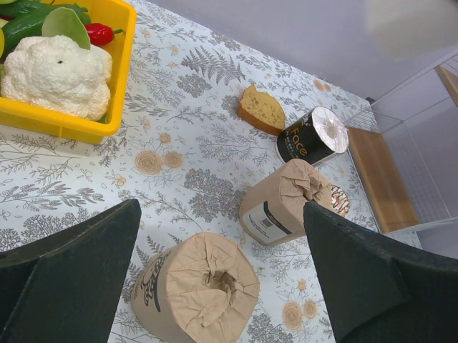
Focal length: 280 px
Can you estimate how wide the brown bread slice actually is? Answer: 10.8 cm
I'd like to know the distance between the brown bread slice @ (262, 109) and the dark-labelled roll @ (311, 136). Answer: 12.0 cm
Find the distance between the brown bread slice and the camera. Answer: 56.8 cm
